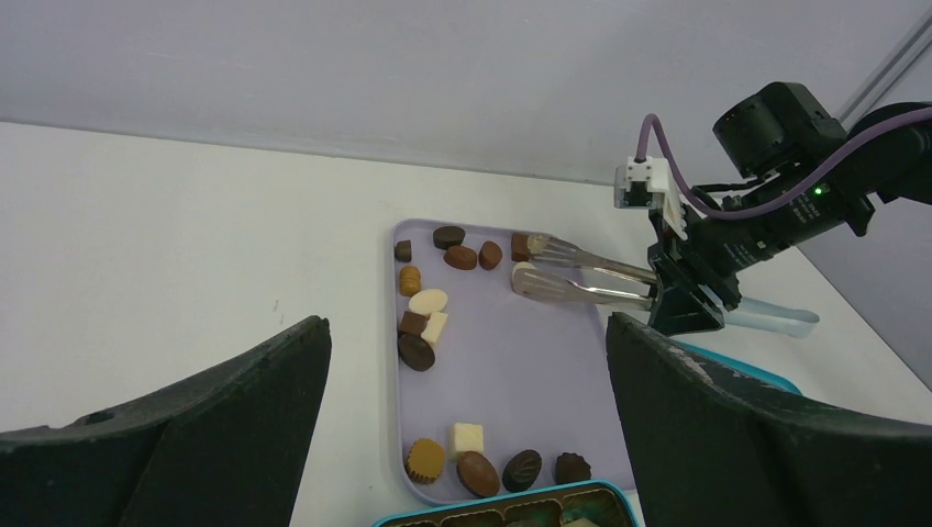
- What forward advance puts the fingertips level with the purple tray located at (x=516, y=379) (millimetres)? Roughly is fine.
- 114 millimetres
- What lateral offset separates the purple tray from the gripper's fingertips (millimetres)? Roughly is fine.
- Right by 42 millimetres
